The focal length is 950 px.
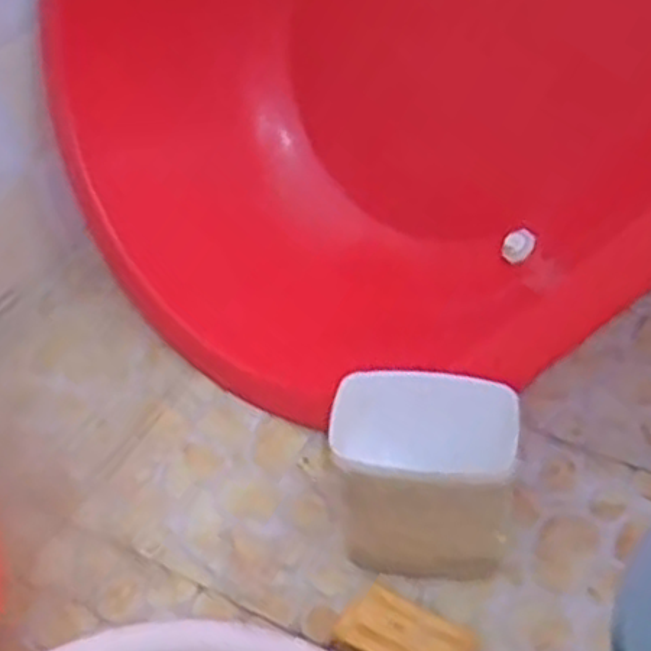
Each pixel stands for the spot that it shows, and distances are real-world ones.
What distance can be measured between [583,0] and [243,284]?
44.1cm

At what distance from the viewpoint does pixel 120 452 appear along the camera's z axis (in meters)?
0.954

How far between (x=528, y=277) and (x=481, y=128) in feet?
0.650

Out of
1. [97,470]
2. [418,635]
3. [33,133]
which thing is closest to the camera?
[418,635]

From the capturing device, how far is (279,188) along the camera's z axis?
3.455 feet

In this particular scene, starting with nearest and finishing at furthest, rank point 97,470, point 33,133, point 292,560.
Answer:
point 292,560
point 97,470
point 33,133

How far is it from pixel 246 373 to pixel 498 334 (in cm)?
27.6

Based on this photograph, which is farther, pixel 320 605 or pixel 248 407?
pixel 248 407

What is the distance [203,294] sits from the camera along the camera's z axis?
994 mm

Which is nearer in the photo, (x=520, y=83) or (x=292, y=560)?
(x=292, y=560)

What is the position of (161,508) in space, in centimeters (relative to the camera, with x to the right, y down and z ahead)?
(-15.4, 17.2, 89.7)

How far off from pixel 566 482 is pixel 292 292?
0.358 m

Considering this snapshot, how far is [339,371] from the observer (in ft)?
3.196

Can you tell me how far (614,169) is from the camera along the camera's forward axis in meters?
1.147

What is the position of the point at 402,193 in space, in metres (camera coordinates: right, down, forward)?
(0.099, -0.169, 1.204)

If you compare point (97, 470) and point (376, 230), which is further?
point (376, 230)

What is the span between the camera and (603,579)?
81.4cm

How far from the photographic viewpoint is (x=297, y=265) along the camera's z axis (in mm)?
1050

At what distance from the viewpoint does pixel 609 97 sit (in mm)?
1023

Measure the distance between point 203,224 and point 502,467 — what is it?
1.483ft

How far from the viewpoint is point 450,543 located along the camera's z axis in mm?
795

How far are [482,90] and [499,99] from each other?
1.31 inches

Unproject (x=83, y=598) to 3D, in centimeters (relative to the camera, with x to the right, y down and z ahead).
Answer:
(-21.3, 24.0, 84.2)
